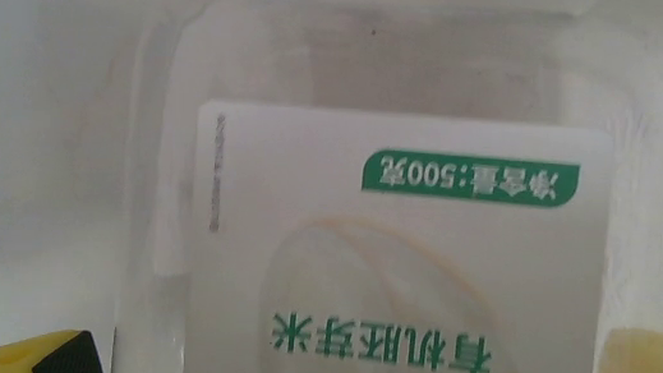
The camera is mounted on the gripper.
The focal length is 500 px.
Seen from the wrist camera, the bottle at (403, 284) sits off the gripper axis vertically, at 0.024 m up.
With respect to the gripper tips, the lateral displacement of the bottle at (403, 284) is 0.008 m to the right.
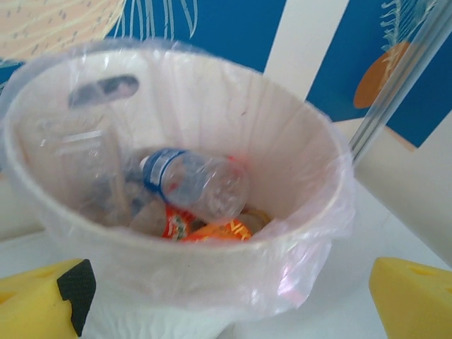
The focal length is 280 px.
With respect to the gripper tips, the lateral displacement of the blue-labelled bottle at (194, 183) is 0.036 m to the left.
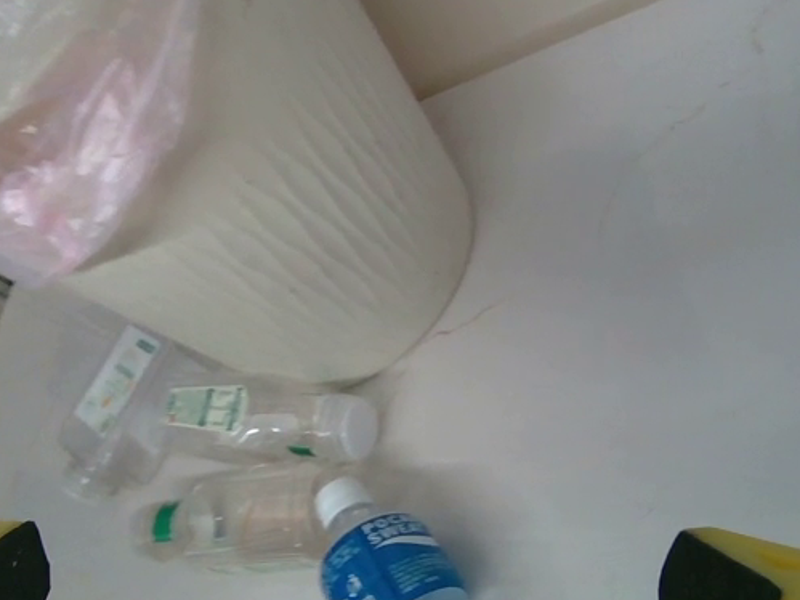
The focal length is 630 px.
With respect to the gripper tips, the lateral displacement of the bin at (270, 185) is 0.037 m to the left.
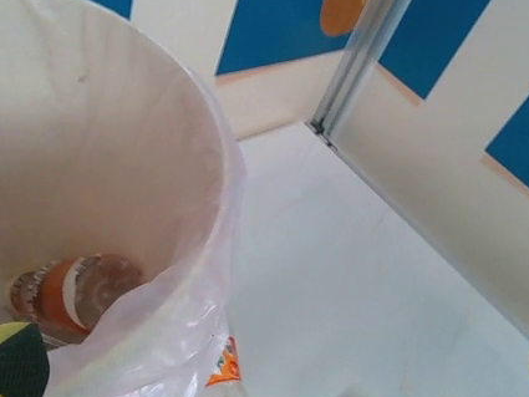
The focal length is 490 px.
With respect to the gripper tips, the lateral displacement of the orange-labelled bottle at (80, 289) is 0.141 m to the left.
